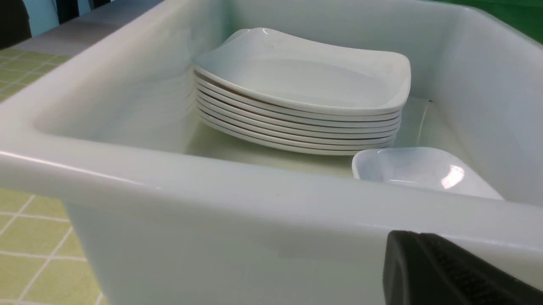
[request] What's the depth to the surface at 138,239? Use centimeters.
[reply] 20.0 cm
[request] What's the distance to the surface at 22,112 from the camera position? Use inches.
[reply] 7.4 in
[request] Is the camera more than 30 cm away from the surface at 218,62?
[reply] Yes
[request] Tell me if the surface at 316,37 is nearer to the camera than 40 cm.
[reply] No
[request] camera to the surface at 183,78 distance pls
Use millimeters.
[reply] 397 mm
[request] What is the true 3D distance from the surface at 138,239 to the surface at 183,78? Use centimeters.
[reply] 23.4 cm
